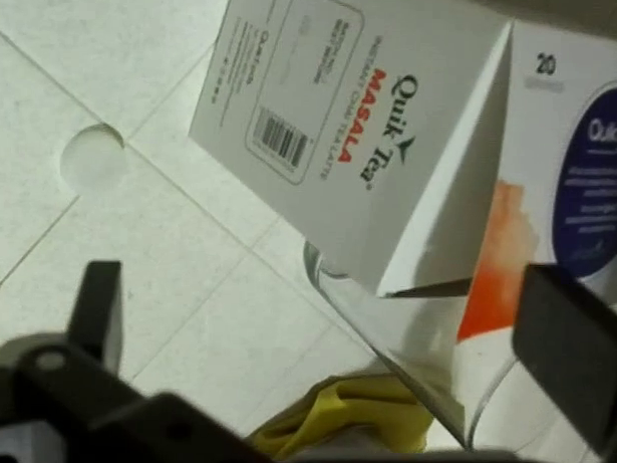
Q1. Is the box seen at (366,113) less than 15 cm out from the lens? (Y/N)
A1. N.

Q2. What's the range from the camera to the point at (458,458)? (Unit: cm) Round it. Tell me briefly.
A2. Looks like 10 cm.

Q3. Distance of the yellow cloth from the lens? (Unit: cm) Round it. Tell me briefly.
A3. The yellow cloth sits about 53 cm away.

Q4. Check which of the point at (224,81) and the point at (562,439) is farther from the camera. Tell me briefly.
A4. The point at (562,439) is further away.

